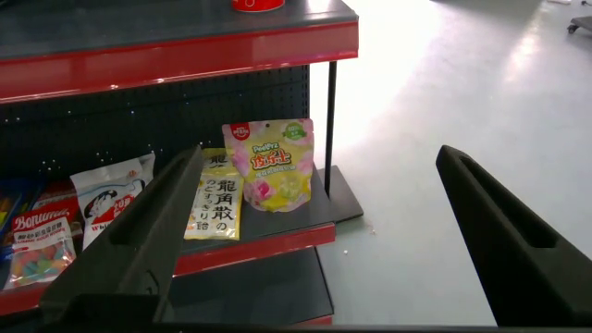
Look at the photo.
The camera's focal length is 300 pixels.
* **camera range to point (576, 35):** 90.9 in
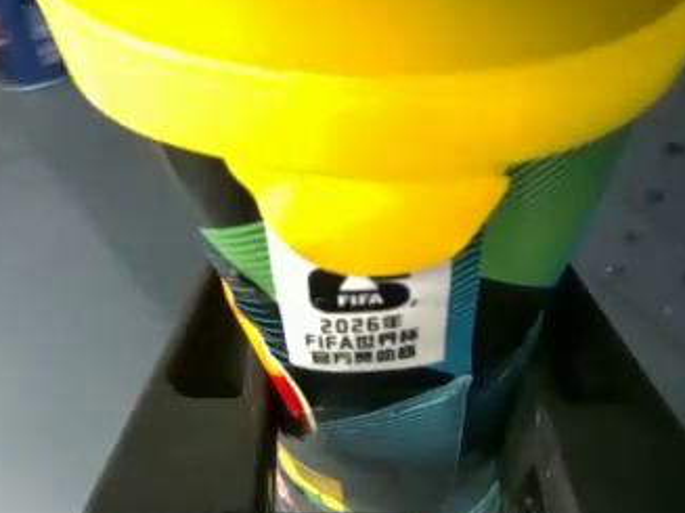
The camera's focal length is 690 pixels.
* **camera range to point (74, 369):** 11.6 in
